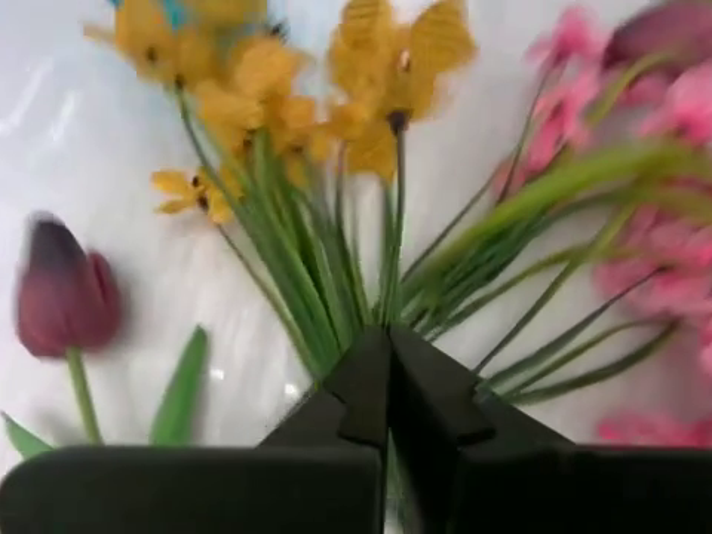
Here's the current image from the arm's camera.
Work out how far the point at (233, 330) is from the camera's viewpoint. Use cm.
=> 20.3 cm
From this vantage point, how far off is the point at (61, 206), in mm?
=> 217 mm
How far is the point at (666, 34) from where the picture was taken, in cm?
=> 21.0 cm
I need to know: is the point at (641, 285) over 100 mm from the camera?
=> Yes
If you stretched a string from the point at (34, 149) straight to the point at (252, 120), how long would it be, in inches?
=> 5.1 in
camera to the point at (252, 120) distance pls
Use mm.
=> 169 mm
